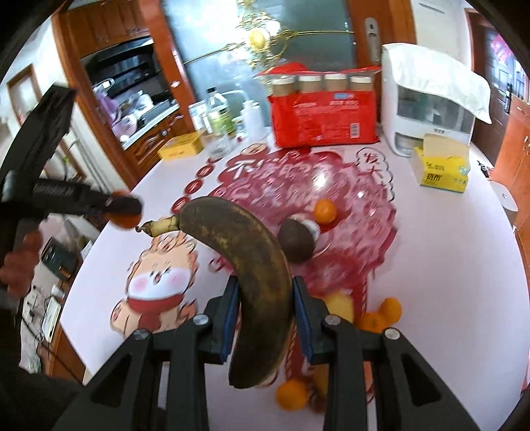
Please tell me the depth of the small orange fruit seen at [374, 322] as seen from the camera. ~19.3 centimeters
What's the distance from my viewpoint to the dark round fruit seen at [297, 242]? ~27.4 centimeters
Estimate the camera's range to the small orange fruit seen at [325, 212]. ~31.7 centimeters
